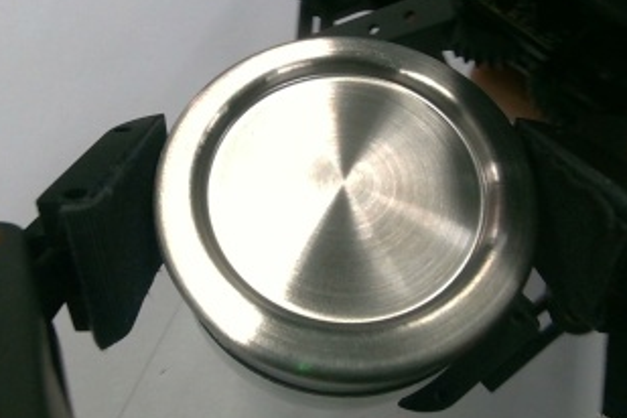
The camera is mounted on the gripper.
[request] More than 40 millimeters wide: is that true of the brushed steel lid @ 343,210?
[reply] Yes.
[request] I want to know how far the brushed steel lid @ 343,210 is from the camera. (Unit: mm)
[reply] Approx. 83 millimeters.
